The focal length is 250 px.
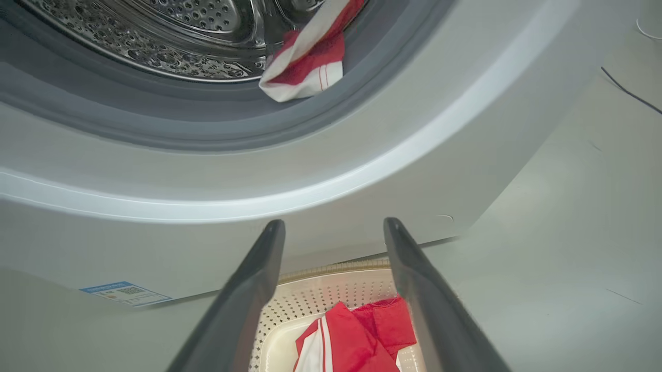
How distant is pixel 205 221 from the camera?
0.240 meters

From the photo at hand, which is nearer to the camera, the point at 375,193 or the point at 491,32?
the point at 491,32

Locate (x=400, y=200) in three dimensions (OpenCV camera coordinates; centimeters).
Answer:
(8.1, 2.1, 29.2)

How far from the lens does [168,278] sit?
1.086ft

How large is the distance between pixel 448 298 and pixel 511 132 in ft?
0.773

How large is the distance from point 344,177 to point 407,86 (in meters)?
0.101

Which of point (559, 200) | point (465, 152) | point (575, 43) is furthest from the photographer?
point (559, 200)

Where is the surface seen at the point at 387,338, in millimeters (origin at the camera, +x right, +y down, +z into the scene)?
(72, 192, 310)

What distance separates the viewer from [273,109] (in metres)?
0.188

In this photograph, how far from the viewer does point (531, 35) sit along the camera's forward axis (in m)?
0.160

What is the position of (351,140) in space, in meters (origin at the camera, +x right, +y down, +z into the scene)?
(0.020, -0.037, 0.224)

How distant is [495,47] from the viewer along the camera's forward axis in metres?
0.171

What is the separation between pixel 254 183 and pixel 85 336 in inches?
16.04

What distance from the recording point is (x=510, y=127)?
0.743ft

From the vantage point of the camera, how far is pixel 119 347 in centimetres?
35.9

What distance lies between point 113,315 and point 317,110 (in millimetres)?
472

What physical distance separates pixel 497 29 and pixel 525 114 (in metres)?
0.092

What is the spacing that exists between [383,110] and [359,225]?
0.160m

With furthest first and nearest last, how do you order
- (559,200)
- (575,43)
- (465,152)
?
(559,200) → (465,152) → (575,43)

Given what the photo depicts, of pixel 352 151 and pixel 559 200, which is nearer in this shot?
pixel 352 151

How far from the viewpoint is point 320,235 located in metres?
0.314

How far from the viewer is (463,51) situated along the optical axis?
0.173 meters
